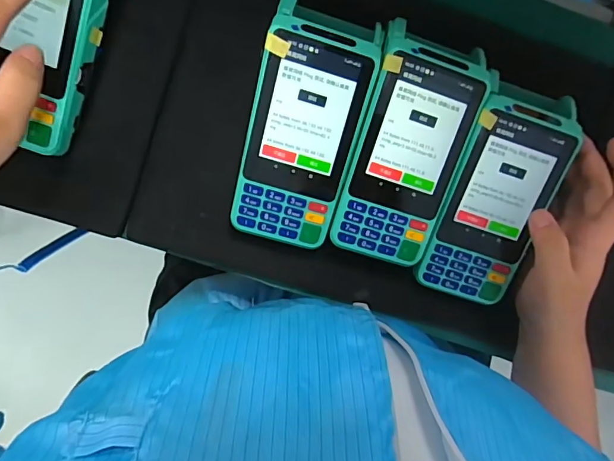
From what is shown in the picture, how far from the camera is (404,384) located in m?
0.23

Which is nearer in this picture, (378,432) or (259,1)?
(378,432)

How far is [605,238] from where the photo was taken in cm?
29.2

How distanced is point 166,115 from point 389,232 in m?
0.19

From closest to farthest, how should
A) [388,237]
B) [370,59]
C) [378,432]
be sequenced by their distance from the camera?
1. [378,432]
2. [370,59]
3. [388,237]

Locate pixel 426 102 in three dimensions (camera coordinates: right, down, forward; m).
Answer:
(0.082, -0.087, 0.301)

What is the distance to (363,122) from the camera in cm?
30.7

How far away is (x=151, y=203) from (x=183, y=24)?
0.14 metres

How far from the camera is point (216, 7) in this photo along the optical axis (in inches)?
13.68

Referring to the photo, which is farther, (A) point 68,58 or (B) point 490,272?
(B) point 490,272

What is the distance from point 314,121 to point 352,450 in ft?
0.69

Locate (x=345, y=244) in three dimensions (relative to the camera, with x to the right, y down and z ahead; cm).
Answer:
(2.9, 1.0, 32.9)

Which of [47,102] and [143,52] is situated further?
[143,52]

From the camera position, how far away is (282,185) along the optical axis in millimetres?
323

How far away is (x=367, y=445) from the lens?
0.590ft

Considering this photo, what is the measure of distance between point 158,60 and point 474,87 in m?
0.23

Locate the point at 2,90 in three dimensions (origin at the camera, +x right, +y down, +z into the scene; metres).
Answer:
(-0.165, -0.076, 0.257)

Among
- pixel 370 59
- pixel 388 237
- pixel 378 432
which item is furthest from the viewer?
pixel 388 237

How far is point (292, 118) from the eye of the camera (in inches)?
12.17

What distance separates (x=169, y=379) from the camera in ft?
0.67

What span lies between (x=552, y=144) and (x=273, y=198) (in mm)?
201

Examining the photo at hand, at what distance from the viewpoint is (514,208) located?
0.32 metres

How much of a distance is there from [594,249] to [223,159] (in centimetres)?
27.7
